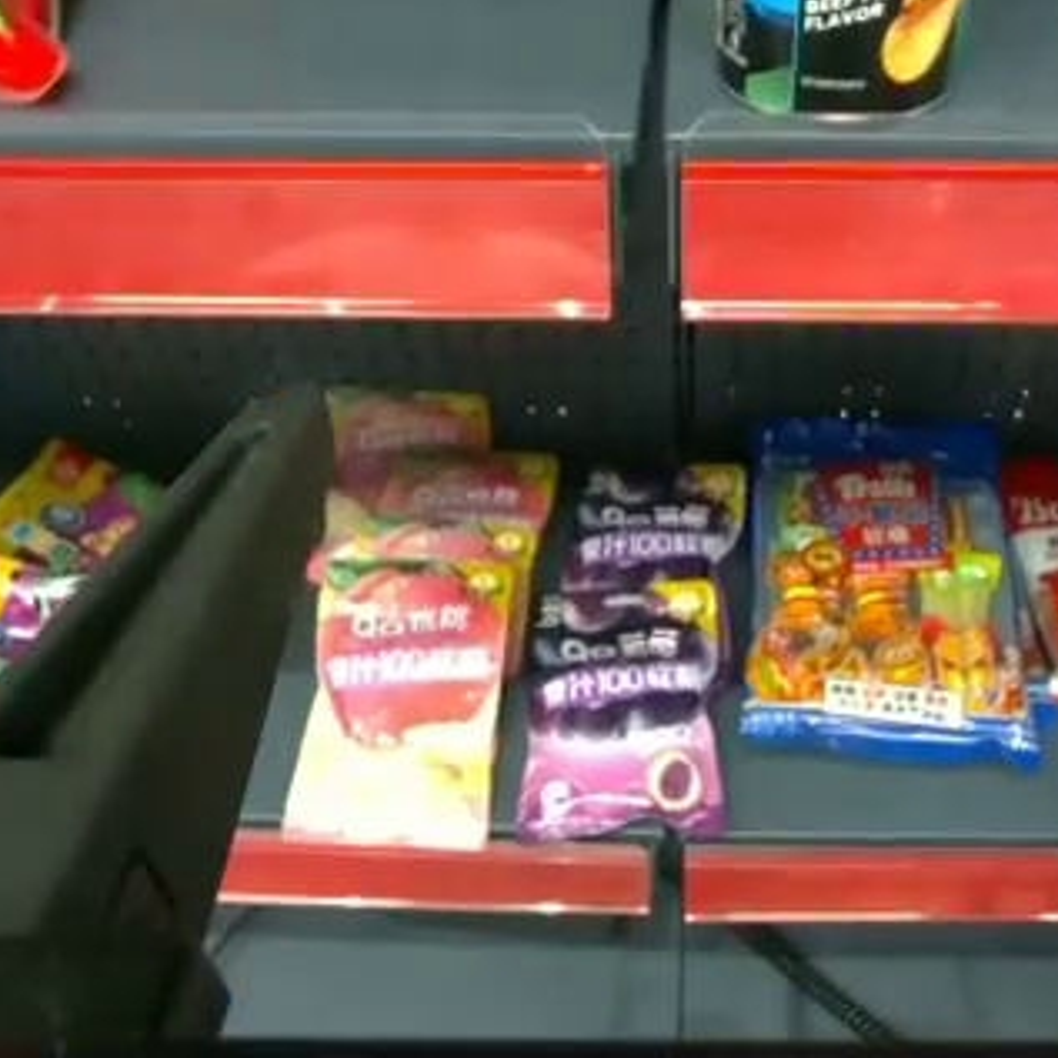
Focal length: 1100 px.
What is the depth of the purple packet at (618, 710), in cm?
61.7
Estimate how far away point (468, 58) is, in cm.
31.0
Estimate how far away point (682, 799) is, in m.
0.576
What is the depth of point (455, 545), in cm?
67.2
